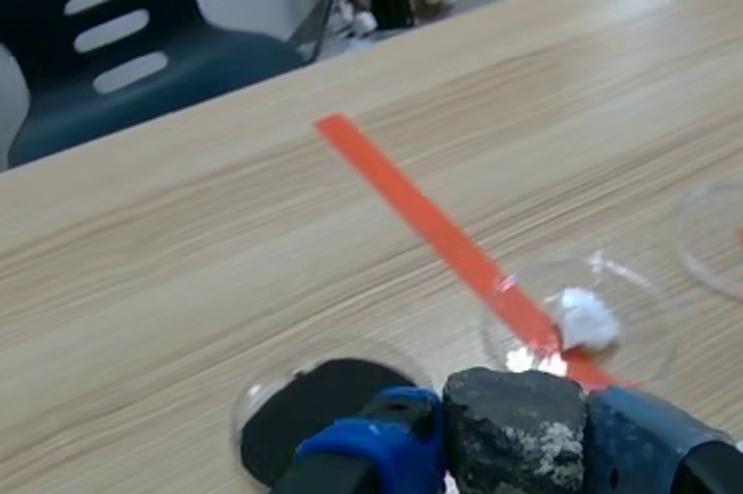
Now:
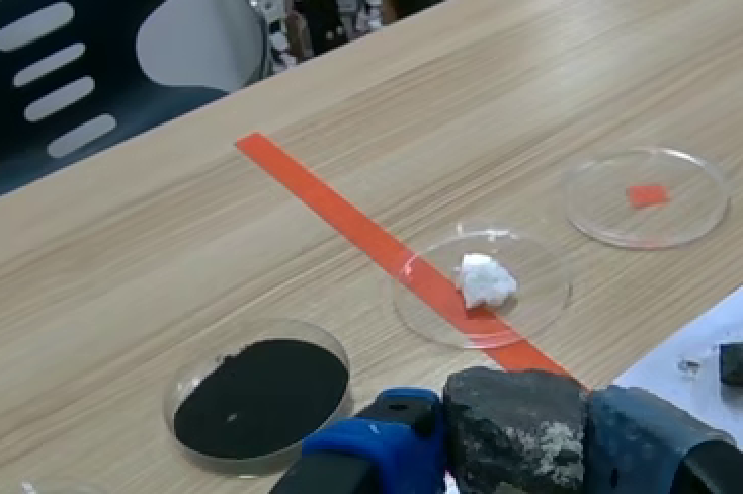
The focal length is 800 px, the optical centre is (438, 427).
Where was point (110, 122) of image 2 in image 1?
[161, 61]
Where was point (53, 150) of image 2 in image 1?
[100, 85]
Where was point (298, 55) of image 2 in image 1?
[354, 4]
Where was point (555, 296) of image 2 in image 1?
[660, 346]
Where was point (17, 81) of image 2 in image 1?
[69, 9]
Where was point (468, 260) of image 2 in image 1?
[569, 294]
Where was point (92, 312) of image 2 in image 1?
[152, 302]
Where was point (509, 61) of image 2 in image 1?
[614, 64]
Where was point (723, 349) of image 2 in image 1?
out of view
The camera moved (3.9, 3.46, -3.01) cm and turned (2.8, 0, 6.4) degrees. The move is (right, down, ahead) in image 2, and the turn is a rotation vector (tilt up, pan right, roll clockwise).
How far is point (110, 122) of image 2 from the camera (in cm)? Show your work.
Same point in image 1: (161, 61)
Lens distortion: small
Without the rotation = (161, 61) rotated by (-2.8, 0, -6.4) degrees = (130, 139)
Disparity in x = 130 − 110 = 20 px
Pixels from centre = 130 − 438 = -308 px
Depth = (focal length × move right − pixels from centre × move ahead) / disparity = (800 × 3.9 − (-308) × (-3.01)) / 20 = (3120 − 927.08) / 20 = 2192.92 / 20 = 109.6 cm
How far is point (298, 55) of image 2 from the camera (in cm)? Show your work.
Same point in image 1: (354, 4)
Lens distortion: small
Without the rotation = (354, 4) rotated by (-2.8, 0, -6.4) degrees = (313, 64)
Disparity in x = 313 − 298 = 15 px
Pixels from centre = 313 − 438 = -125 px
Depth = (focal length × move right − pixels from centre × move ahead) / disparity = (800 × 3.9 − (-125) × (-3.01)) / 15 = (3120 − 376.25) / 15 = 2743.75 / 15 = 182.9 cm
